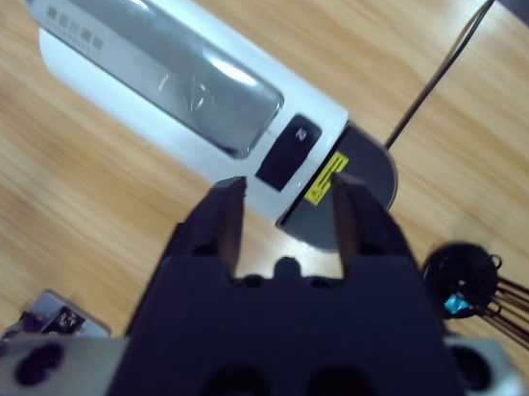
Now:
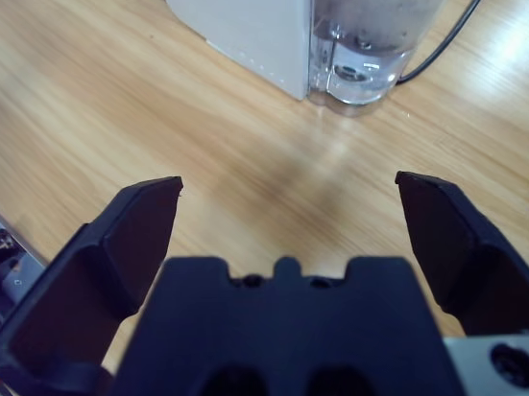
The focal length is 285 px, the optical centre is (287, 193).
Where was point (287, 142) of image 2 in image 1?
[261, 236]
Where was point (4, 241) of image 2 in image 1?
[71, 318]
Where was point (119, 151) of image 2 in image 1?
[139, 244]
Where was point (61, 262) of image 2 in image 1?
on the gripper
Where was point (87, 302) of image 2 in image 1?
on the gripper
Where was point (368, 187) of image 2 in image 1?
[315, 266]
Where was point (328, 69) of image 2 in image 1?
hidden
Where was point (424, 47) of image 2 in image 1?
hidden
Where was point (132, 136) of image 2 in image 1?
[147, 233]
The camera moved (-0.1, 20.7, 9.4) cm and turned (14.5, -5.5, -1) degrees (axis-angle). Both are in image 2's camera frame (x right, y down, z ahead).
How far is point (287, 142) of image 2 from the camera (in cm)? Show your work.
In image 1: (261, 236)
Lens distortion: small
Without the rotation = (261, 236) rotated by (-14.5, 5.5, 1) degrees = (286, 314)
Parallax in y = 314 − 142 = 172 px
Pixels from centre = 314 − 193 = 121 px
Depth = (focal length × move down − pixels from centre × move ahead) ÷ parallax = (285 × 20.7 − 121 × 9.4) ÷ 172 = (5899.5 − 1137.4) ÷ 172 = 4762.1 ÷ 172 = 27.7 cm
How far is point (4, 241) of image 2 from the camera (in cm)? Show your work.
In image 1: (71, 318)
Lens distortion: too large to triangulate
Estimated depth ≈ 24.8 cm
